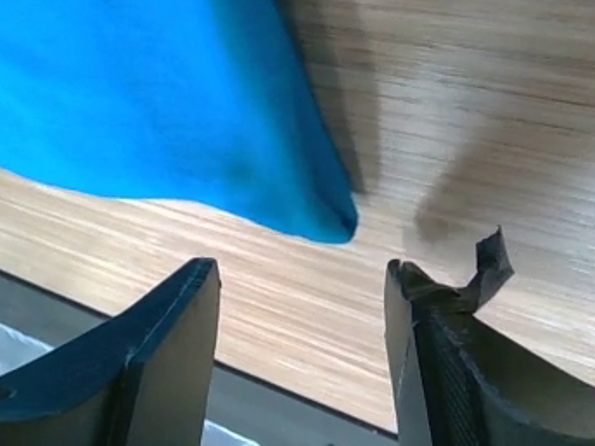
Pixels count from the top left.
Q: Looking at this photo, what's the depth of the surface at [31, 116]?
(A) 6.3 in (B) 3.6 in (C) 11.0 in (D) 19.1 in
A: A
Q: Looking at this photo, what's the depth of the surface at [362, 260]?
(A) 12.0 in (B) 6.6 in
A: B
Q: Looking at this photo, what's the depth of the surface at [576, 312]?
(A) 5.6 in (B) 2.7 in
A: A
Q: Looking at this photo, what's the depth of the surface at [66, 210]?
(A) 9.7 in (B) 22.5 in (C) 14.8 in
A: A
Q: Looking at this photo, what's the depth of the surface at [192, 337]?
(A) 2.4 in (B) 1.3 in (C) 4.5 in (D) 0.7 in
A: C
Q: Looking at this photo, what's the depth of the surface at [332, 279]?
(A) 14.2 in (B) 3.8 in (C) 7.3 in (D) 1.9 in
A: C
